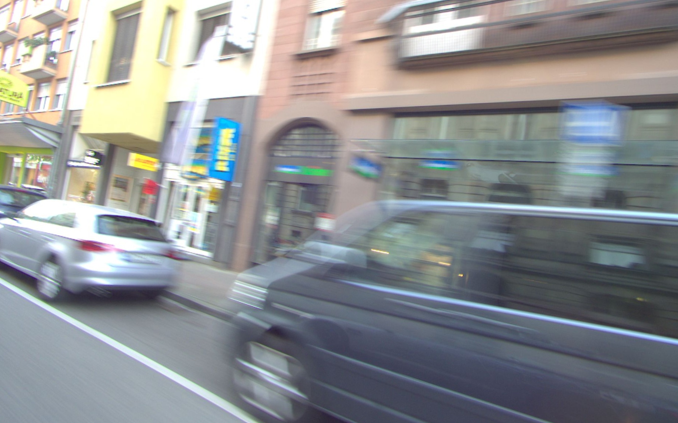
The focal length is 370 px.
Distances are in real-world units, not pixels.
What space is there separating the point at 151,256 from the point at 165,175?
761cm

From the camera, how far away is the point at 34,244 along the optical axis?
5570 mm

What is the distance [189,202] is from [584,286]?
11.4 meters

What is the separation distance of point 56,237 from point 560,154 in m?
7.70

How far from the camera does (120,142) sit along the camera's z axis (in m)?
13.7

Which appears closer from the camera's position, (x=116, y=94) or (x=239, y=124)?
(x=239, y=124)

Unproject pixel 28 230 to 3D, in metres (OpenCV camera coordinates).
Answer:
(-4.96, 0.30, 5.81)

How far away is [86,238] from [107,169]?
11.0 meters

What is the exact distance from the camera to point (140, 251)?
5.46 metres

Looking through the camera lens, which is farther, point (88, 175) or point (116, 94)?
point (88, 175)

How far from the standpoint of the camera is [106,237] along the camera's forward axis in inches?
203

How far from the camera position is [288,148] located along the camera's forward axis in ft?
32.1

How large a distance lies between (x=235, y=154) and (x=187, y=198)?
4401mm

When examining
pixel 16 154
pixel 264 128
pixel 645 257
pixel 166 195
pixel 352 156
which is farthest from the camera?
pixel 16 154

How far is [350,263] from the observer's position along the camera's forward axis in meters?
2.68

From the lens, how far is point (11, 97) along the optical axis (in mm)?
15216

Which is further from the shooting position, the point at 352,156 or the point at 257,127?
the point at 257,127

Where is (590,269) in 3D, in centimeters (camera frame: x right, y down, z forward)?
(139, 31, 202)

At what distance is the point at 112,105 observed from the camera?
489 inches

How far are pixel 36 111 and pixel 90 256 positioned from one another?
18539 millimetres

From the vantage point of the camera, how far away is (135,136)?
39.6ft

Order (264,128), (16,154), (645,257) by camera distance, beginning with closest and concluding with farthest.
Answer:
1. (645,257)
2. (264,128)
3. (16,154)

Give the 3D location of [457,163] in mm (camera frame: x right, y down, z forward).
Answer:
(2715, -1045, 8418)
